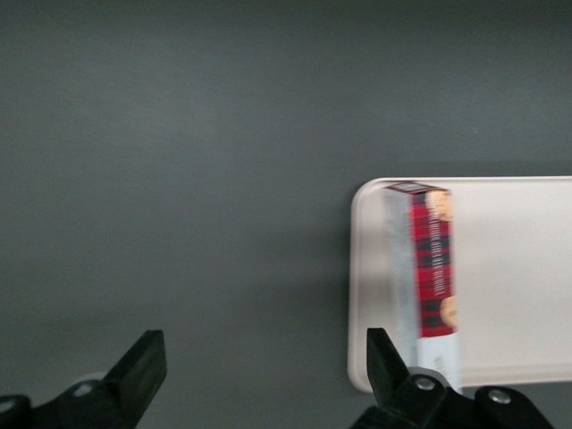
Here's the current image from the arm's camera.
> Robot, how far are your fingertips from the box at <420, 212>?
I'd put it at 19.2 centimeters.
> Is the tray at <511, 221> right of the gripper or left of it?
My answer: right.
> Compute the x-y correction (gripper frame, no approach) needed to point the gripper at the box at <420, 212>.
It's 12.6 centimeters to the right and 3.6 centimeters up.
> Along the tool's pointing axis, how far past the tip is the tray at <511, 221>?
25.5 centimeters.
